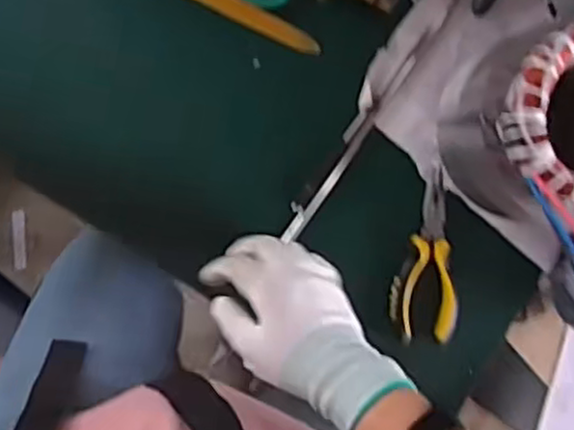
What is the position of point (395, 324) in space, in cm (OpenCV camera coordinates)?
(9.6, 9.3, 63.8)

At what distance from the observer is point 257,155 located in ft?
2.042

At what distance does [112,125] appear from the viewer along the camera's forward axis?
615mm

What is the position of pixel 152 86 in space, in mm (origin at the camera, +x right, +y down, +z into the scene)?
(-121, -117, 616)

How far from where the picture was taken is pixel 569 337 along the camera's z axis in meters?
0.667

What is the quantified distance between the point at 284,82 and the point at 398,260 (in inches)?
7.45

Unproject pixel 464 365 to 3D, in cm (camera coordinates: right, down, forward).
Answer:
(16.1, 13.2, 66.0)

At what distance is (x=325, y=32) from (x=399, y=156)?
13.2 cm

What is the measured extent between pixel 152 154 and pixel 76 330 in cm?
18.5

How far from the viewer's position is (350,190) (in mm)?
630

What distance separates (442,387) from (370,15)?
1.100 feet

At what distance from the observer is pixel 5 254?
1.379 metres

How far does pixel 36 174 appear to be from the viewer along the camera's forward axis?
60.7 centimetres

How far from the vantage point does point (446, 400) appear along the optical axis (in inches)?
25.24

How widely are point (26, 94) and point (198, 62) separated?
0.152 metres

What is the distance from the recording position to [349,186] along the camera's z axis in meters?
0.631

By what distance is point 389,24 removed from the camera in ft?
2.039

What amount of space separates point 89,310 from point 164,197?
6.10 inches
